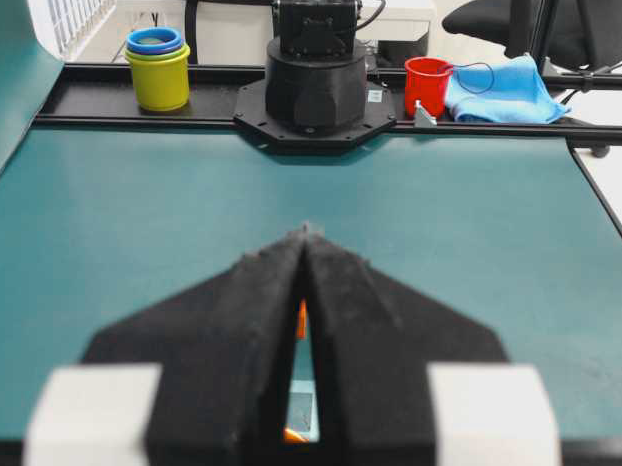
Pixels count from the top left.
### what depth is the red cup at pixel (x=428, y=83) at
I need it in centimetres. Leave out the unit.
77.7

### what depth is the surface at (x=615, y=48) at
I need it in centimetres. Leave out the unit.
170.6

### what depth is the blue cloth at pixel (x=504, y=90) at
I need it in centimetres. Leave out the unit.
84.5

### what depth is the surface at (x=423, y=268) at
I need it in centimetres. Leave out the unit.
55.7

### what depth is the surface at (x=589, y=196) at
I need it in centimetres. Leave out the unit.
66.5

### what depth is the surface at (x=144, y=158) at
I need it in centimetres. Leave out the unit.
71.8

